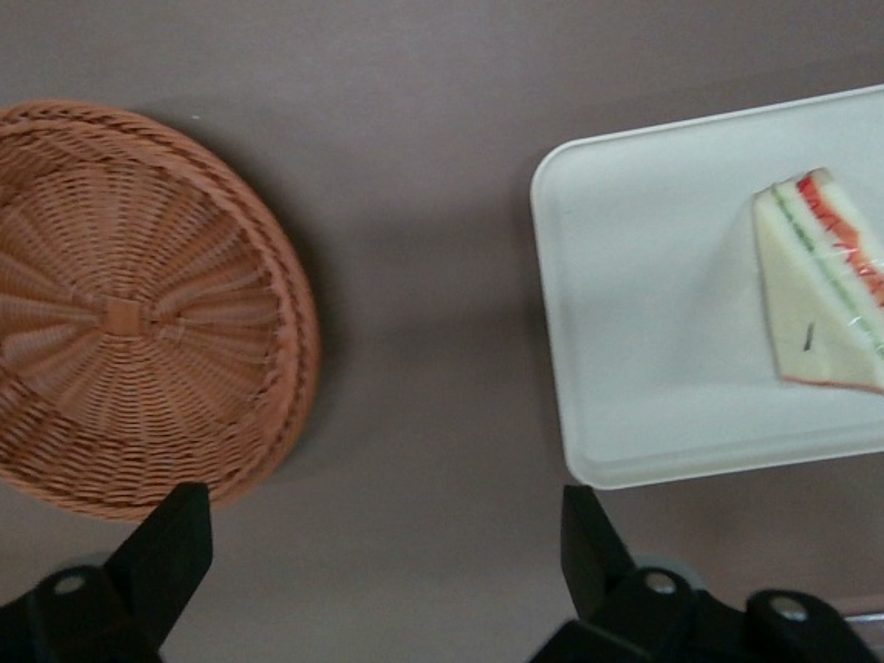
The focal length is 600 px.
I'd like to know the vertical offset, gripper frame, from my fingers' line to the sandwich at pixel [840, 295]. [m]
up by 0.023 metres
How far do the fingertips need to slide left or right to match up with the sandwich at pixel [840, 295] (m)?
right by 0.257 metres
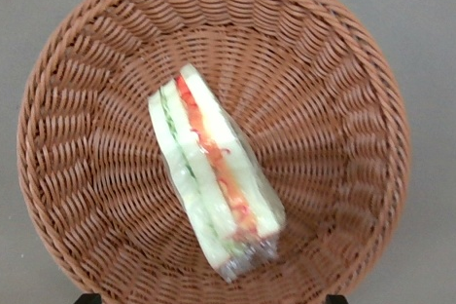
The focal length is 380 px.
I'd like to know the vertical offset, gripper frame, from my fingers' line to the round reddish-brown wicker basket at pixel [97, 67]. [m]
up by 0.116 metres
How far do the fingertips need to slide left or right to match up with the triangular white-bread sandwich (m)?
left by 0.006 metres
